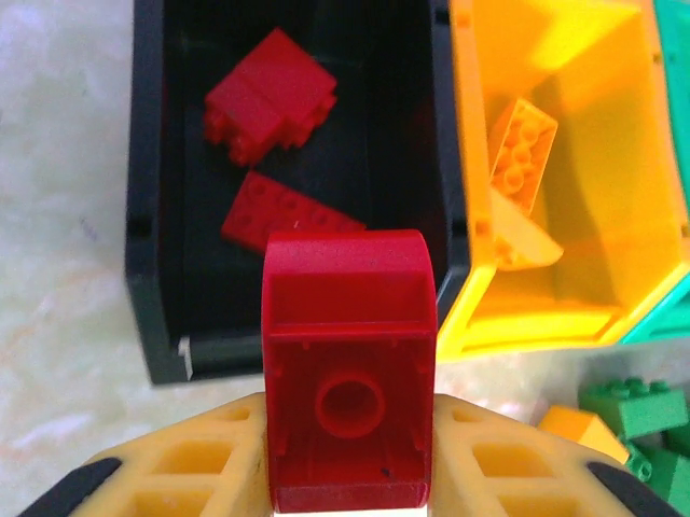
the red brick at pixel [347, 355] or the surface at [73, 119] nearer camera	the red brick at pixel [347, 355]
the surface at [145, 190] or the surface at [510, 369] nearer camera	the surface at [145, 190]
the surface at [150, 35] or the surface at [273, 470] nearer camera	the surface at [273, 470]
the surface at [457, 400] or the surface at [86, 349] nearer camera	the surface at [457, 400]
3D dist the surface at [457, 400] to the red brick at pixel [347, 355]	3 centimetres
